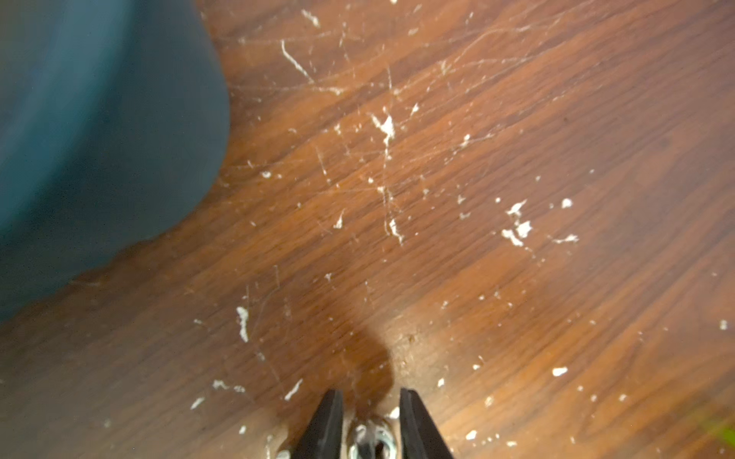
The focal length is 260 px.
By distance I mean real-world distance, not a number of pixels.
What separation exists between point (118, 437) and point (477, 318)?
0.475 feet

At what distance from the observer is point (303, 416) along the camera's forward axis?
103 millimetres

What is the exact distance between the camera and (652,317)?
0.130m

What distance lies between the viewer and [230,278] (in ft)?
0.314

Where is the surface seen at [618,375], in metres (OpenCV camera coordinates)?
(0.126, 0.059, 0.129)

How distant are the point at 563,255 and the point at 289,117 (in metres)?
0.131

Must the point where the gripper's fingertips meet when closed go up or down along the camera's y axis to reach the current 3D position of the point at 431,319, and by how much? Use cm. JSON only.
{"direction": "up", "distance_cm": 2.2}

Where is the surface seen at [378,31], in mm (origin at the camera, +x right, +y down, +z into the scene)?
(4, -78, 99)

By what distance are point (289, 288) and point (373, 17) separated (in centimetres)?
10.2

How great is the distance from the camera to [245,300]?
0.097 meters

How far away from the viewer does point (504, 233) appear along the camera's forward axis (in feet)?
0.373

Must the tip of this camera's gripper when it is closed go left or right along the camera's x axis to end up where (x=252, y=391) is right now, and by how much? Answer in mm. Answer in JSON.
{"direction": "left", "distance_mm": 45}

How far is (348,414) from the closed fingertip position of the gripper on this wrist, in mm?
19

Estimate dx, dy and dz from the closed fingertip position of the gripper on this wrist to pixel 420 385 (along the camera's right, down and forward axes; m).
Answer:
(0.023, 0.005, 0.016)

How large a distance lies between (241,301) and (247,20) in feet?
0.309

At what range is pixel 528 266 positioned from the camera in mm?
117

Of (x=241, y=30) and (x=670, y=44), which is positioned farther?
(x=670, y=44)

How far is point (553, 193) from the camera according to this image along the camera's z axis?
116 mm

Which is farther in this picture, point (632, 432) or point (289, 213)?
point (632, 432)

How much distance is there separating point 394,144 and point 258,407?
0.111m

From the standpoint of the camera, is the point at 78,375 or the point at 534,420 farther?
the point at 534,420

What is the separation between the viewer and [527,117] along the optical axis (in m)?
0.112

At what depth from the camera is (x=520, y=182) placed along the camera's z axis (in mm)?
113

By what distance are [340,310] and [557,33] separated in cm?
14.4

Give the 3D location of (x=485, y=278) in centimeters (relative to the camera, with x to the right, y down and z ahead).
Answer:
(5.2, 1.2, 11.3)
